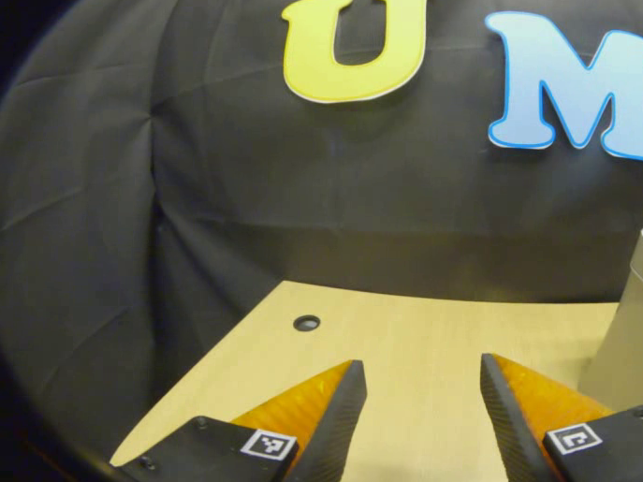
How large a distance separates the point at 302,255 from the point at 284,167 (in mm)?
233

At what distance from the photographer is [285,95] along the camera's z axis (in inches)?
21.96

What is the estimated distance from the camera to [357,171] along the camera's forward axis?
0.561 m

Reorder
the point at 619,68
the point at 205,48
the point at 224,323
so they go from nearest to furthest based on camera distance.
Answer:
the point at 619,68 → the point at 205,48 → the point at 224,323

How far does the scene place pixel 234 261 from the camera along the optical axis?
807 mm

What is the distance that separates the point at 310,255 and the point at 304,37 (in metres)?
0.540

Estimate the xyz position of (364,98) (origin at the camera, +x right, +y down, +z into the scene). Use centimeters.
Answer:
(6.1, -29.0, 48.4)

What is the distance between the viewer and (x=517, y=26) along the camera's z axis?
0.310m

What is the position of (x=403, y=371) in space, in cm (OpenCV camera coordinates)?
(12.5, 25.6, 45.8)

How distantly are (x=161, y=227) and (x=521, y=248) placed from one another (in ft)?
3.305

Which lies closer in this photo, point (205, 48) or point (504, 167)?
point (504, 167)

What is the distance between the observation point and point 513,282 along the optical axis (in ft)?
1.700

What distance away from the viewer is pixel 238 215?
0.736m

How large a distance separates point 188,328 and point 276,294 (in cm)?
52.0

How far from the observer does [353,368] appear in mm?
134

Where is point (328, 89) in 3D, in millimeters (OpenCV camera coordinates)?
(-8, -321, 506)

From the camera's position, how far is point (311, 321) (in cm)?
63.2

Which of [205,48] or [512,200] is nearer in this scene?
[512,200]

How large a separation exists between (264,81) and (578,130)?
639 mm

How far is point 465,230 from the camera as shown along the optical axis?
0.518 m

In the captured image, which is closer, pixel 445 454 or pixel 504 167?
pixel 445 454

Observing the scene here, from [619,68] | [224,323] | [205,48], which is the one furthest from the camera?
[224,323]

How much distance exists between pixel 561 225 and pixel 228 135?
0.756 m
